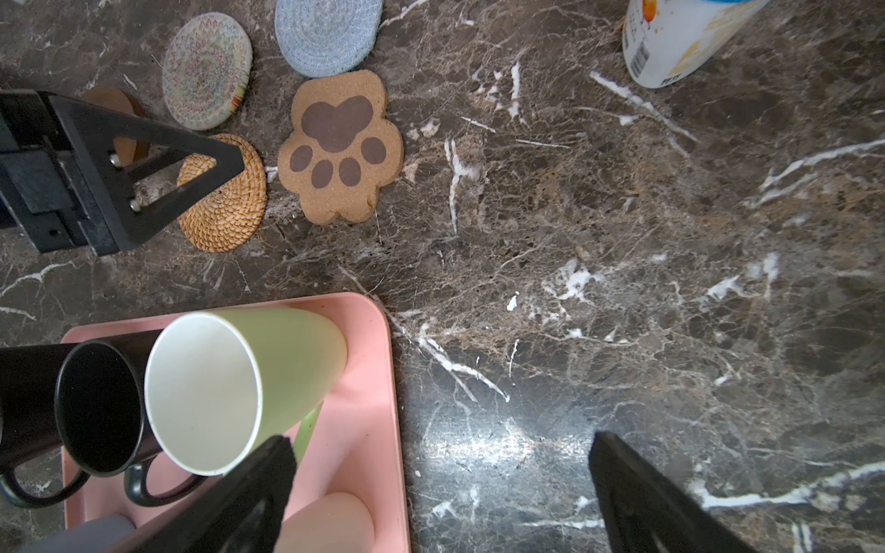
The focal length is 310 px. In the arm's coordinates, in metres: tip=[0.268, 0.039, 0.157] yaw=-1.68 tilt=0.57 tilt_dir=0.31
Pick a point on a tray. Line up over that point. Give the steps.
Tray: at (355, 455)
Spot straight below the gripper: (487, 353)
Error right in the picture ≈ -0.110 m
Error up in the picture ≈ -0.082 m
Picture right, in the arm's axes = (cos(yaw), sin(yaw)) = (cos(-1.68), sin(-1.68)) = (-0.109, -0.994)
Picture up, in the arm's axes = (-sin(yaw), cos(yaw)) = (0.994, -0.109)
Move = error right × picture right + error up × picture up = -0.110 × (-0.109, -0.994) + (-0.082) × (0.994, -0.109) = (-0.070, 0.118) m
New position = tip + move = (0.268, 0.039) + (-0.070, 0.118) = (0.198, 0.157) m
Length of the move = √((-0.070)² + 0.118²) = 0.137 m
Lined up before the move (within 0.02 m)? 0.137 ≥ 0.02, so no
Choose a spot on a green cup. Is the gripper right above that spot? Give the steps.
Green cup: at (225, 367)
Spot straight below the gripper: (487, 353)
Error right in the picture ≈ -0.170 m
Error up in the picture ≈ -0.003 m
Picture right, in the arm's axes = (cos(yaw), sin(yaw)) = (cos(-1.68), sin(-1.68)) = (-0.109, -0.994)
Picture up, in the arm's axes = (-sin(yaw), cos(yaw)) = (0.994, -0.109)
Move = error right × picture right + error up × picture up = -0.170 × (-0.109, -0.994) + (-0.003) × (0.994, -0.109) = (0.016, 0.169) m
New position = tip + move = (0.268, 0.039) + (0.016, 0.169) = (0.284, 0.208) m
Length of the move = √(0.016² + 0.169²) = 0.170 m
Lined up (within 0.02 m)? 0.170 ≥ 0.02, so no
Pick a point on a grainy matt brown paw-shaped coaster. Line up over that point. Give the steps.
Grainy matt brown paw-shaped coaster: at (339, 160)
Spot straight below the gripper: (487, 353)
Error right in the picture ≈ -0.123 m
Error up in the picture ≈ 0.150 m
Picture right, in the arm's axes = (cos(yaw), sin(yaw)) = (cos(-1.68), sin(-1.68)) = (-0.109, -0.994)
Picture up, in the arm's axes = (-sin(yaw), cos(yaw)) = (0.994, -0.109)
Move = error right × picture right + error up × picture up = -0.123 × (-0.109, -0.994) + 0.150 × (0.994, -0.109) = (0.163, 0.106) m
New position = tip + move = (0.268, 0.039) + (0.163, 0.106) = (0.431, 0.145) m
Length of the move = √(0.163² + 0.106²) = 0.194 m
Lined up before the move (within 0.02 m)? 0.194 ≥ 0.02, so no
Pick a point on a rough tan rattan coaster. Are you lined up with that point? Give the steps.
Rough tan rattan coaster: at (222, 220)
Spot straight below the gripper: (487, 353)
Error right in the picture ≈ -0.248 m
Error up in the picture ≈ 0.110 m
Picture right, in the arm's axes = (cos(yaw), sin(yaw)) = (cos(-1.68), sin(-1.68)) = (-0.109, -0.994)
Picture up, in the arm's axes = (-sin(yaw), cos(yaw)) = (0.994, -0.109)
Move = error right × picture right + error up × picture up = -0.248 × (-0.109, -0.994) + 0.110 × (0.994, -0.109) = (0.136, 0.235) m
New position = tip + move = (0.268, 0.039) + (0.136, 0.235) = (0.404, 0.274) m
Length of the move = √(0.136² + 0.235²) = 0.272 m
Lined up (within 0.02 m)? 0.272 ≥ 0.02, so no
